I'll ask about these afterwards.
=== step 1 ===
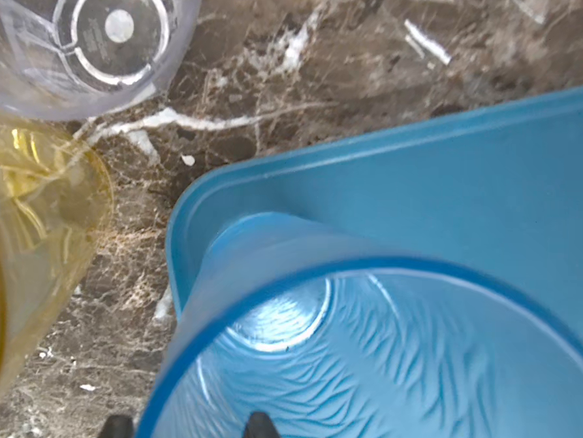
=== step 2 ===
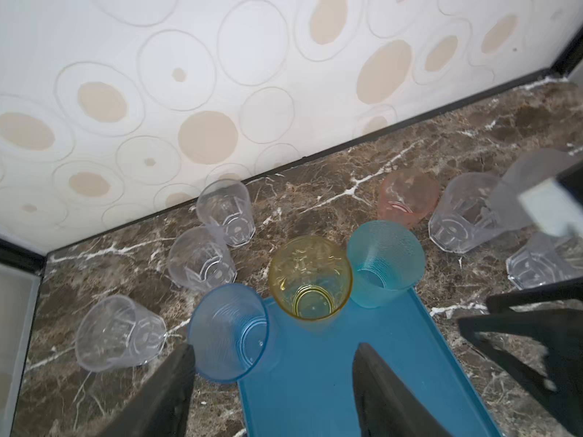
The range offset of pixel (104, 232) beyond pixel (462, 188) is 12 centimetres.
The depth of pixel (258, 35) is 34 centimetres.
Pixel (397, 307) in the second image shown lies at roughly 36 centimetres from the camera.
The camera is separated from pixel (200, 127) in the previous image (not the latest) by 20 centimetres.
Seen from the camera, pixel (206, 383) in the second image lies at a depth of 34 centimetres.
